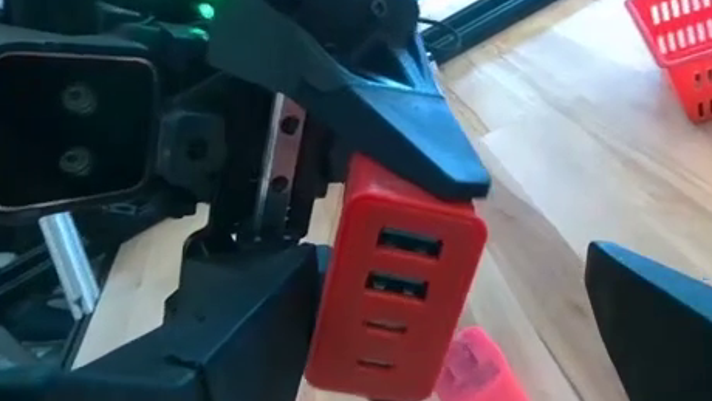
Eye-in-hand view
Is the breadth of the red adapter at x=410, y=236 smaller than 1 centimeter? No
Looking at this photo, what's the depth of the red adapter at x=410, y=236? It's about 9.2 centimeters away.
